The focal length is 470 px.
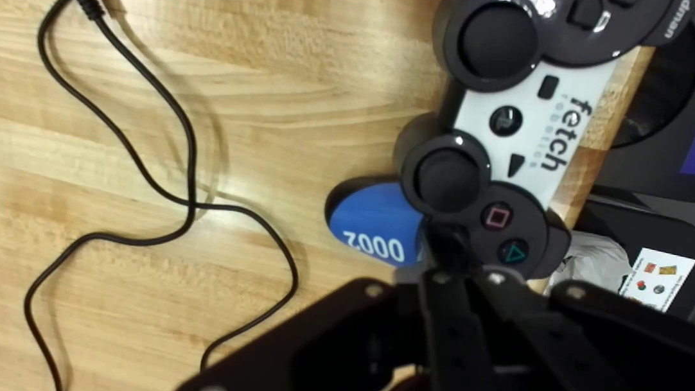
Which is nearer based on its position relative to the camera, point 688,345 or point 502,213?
point 688,345

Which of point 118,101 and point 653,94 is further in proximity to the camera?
point 653,94

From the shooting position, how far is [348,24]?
0.629 ft

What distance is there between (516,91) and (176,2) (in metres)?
0.14

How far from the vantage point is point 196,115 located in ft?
0.72

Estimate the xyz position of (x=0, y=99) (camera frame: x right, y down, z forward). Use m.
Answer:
(-0.171, -0.047, 0.238)

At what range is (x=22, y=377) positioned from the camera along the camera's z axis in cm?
32.0

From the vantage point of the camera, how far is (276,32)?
19.8cm

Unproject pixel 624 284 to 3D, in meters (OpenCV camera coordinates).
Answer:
(0.428, 0.138, 0.715)

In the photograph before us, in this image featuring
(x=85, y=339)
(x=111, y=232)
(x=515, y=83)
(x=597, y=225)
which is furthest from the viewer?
(x=597, y=225)

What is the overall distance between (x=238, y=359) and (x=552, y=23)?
12.4 cm

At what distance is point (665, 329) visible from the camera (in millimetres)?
103

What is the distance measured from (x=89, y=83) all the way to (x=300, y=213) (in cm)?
11.5

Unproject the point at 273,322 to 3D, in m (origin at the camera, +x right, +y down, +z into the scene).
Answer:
(-0.041, 0.070, 0.257)

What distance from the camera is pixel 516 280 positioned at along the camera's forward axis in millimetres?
126

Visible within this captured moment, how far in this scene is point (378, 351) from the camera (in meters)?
0.12

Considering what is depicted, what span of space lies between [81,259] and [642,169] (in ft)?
2.22

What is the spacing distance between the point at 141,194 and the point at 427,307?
18.6 cm

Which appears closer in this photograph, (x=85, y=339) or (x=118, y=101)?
(x=118, y=101)

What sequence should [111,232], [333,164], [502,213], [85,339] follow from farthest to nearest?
1. [85,339]
2. [111,232]
3. [333,164]
4. [502,213]

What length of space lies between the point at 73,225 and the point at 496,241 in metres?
0.22

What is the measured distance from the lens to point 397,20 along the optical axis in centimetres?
18.8

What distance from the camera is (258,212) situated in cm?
23.3
